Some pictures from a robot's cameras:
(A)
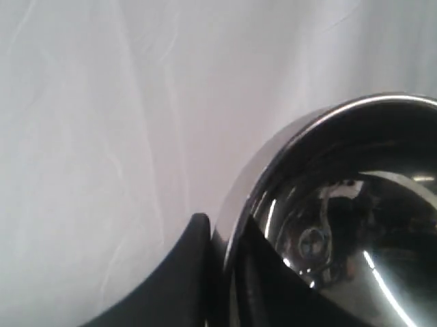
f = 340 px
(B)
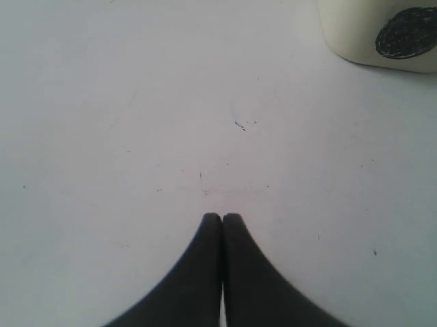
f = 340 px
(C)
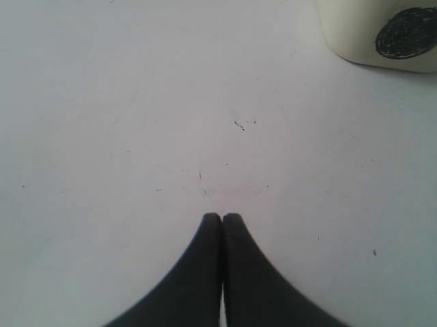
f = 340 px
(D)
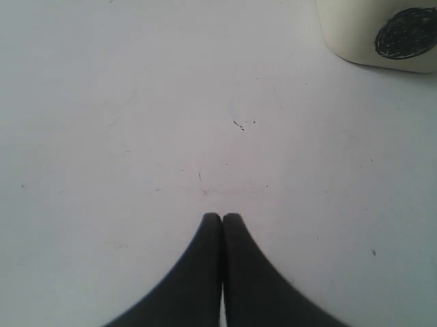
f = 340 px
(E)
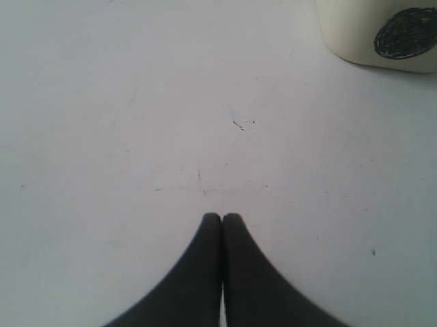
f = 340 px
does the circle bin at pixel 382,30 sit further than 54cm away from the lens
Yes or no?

No.

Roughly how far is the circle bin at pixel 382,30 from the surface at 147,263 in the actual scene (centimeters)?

36.6cm.

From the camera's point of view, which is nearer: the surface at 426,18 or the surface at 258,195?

The surface at 258,195.

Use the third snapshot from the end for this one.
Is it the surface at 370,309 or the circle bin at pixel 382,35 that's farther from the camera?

The circle bin at pixel 382,35.

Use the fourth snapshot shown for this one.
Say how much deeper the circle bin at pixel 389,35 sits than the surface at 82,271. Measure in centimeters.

17.7cm.

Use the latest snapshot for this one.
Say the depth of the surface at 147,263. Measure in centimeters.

23.2cm.

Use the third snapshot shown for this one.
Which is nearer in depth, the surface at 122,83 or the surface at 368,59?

The surface at 122,83.

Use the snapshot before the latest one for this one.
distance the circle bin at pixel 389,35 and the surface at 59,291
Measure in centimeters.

41.9cm.

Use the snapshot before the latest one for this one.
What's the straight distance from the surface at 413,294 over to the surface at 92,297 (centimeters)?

22.8cm.

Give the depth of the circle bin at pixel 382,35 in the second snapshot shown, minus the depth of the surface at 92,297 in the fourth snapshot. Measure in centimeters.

14.4cm.

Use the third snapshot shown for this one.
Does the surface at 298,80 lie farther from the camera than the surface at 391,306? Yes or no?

Yes.

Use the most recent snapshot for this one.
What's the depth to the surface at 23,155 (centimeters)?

28.4cm.

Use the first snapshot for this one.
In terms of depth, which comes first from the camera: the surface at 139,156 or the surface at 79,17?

The surface at 79,17.

